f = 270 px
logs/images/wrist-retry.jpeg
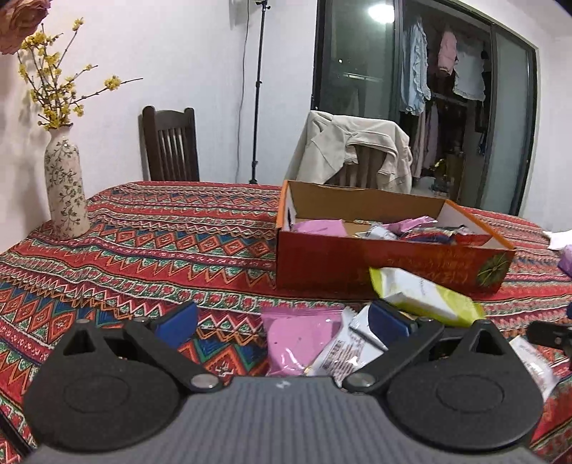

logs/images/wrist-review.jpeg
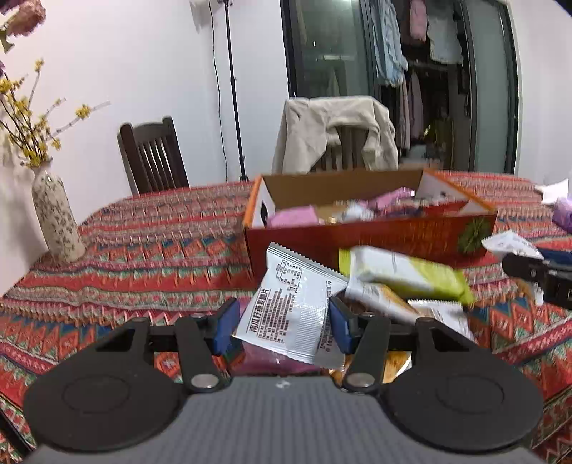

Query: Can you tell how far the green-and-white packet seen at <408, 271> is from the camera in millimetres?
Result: 245 mm
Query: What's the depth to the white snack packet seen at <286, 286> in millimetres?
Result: 151 mm
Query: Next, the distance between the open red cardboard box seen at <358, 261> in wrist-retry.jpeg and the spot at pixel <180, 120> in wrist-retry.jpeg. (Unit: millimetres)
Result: 989 mm
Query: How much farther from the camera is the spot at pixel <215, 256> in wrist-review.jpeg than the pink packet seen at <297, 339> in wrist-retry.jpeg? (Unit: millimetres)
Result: 171 mm
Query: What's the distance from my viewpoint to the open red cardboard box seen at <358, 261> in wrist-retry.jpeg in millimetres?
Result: 269 mm
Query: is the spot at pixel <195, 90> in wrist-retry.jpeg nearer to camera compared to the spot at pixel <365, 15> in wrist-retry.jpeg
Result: yes
